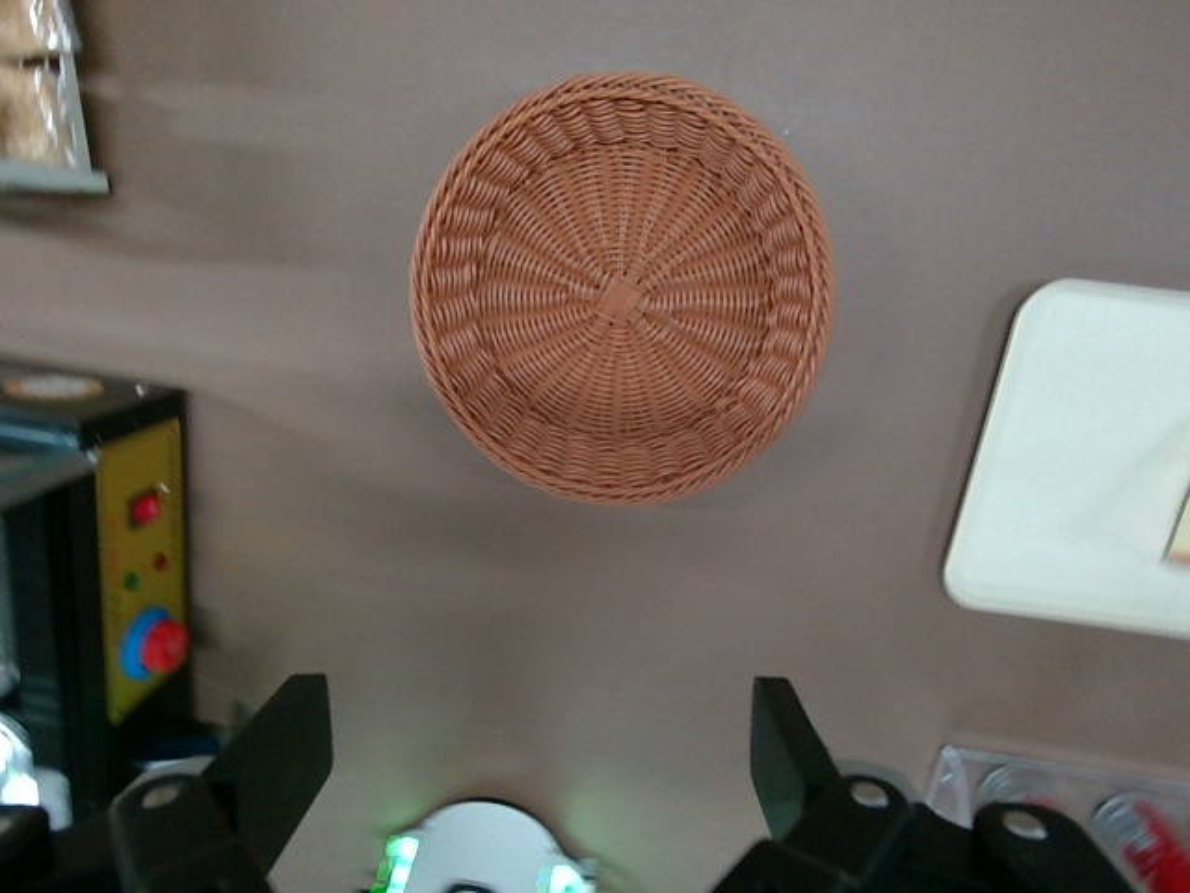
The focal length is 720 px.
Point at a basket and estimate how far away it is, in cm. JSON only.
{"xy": [625, 268], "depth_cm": 52.9}
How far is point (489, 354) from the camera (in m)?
0.556
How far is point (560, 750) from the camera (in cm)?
67.6
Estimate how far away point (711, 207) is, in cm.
51.4
